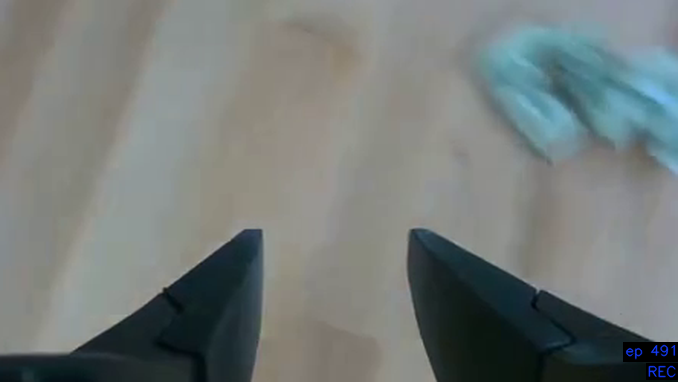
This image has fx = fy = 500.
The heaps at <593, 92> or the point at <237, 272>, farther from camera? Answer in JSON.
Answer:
{"answer": "heaps at <593, 92>"}
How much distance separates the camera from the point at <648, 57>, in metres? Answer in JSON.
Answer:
{"answer_m": 0.238}
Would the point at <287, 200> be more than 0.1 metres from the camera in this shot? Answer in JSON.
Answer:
{"answer": true}
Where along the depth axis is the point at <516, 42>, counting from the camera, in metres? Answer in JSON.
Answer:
{"answer_m": 0.229}
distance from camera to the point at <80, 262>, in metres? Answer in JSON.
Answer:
{"answer_m": 0.200}
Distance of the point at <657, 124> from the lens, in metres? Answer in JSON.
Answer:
{"answer_m": 0.228}
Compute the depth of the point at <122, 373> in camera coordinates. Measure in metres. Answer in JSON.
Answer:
{"answer_m": 0.037}
